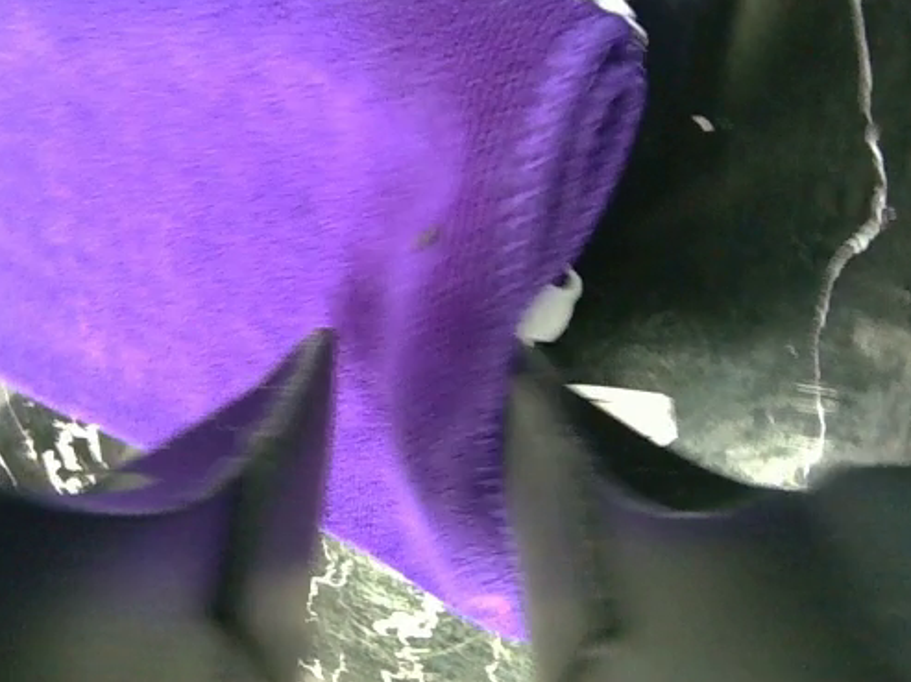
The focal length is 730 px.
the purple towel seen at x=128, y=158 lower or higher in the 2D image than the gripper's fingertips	higher
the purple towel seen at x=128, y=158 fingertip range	7.7 cm
